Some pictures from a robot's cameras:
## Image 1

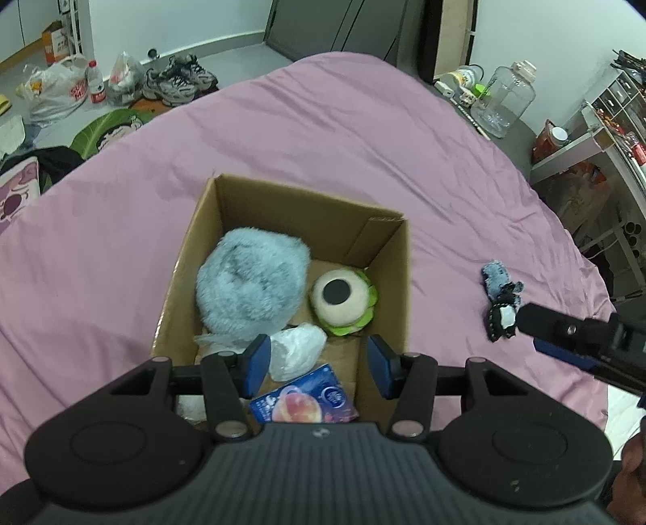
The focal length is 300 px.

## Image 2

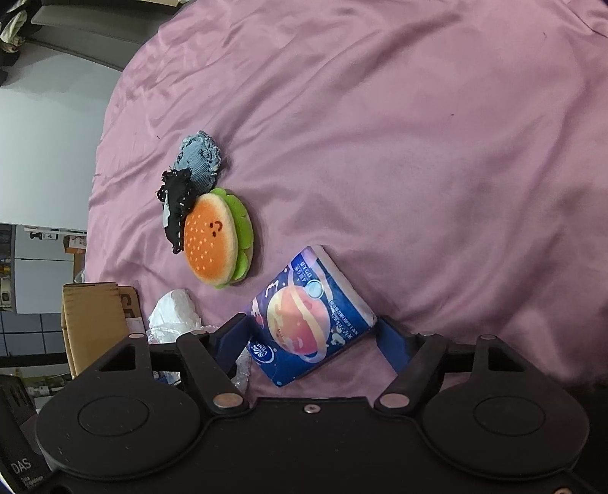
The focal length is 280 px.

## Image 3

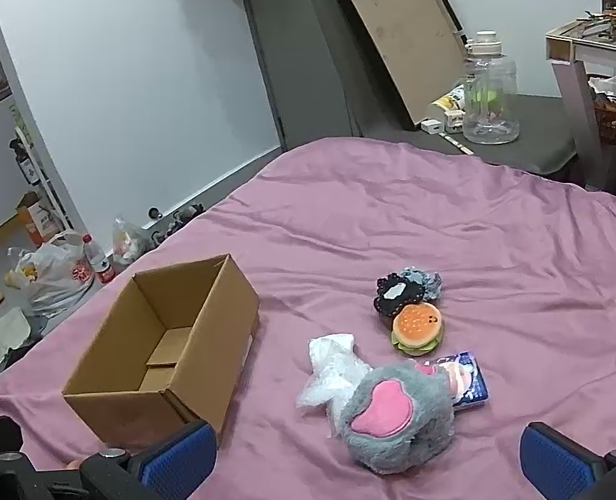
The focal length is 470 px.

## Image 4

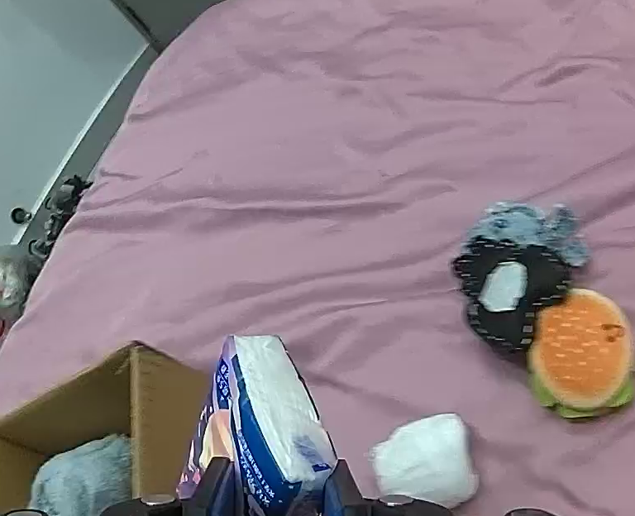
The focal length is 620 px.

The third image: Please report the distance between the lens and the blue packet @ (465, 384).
~39.5cm
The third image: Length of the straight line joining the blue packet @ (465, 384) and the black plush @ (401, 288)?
~13.2cm
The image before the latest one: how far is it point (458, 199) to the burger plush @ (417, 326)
~29.5cm
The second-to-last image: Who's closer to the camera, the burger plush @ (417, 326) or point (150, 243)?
the burger plush @ (417, 326)
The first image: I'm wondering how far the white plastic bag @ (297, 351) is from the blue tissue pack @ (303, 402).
~4.2cm
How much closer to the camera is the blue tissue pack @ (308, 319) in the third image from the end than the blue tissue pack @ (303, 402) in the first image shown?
8.3cm
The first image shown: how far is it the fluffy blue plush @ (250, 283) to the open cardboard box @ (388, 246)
~11.8cm
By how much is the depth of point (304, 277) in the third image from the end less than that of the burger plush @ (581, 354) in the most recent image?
12.9cm
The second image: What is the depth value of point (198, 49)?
~25.2cm
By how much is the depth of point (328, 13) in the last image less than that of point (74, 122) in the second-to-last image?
89.7cm
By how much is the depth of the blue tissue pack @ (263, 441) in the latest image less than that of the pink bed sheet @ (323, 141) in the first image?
24.8cm
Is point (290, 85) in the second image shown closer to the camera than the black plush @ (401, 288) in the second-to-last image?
yep
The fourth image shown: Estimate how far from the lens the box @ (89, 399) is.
~33.7cm
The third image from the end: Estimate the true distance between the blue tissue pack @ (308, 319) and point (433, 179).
~8.9cm
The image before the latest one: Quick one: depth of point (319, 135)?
~187.2cm
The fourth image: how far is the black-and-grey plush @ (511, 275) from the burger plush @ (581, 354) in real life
~5.3cm
